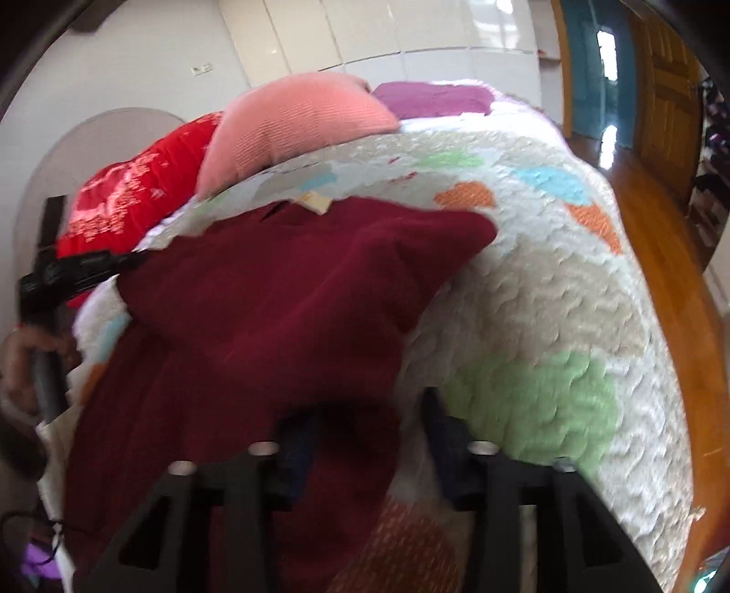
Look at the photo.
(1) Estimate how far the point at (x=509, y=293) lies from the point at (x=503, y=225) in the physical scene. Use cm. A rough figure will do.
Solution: around 8 centimeters
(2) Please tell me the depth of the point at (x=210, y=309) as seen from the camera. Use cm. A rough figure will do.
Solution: around 20 centimeters
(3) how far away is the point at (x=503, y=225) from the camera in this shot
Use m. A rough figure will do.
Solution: around 0.20 meters
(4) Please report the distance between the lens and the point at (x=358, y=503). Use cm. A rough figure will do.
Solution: around 11 centimeters
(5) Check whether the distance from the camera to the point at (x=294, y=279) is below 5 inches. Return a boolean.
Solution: false
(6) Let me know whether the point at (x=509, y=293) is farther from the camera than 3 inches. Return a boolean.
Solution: true
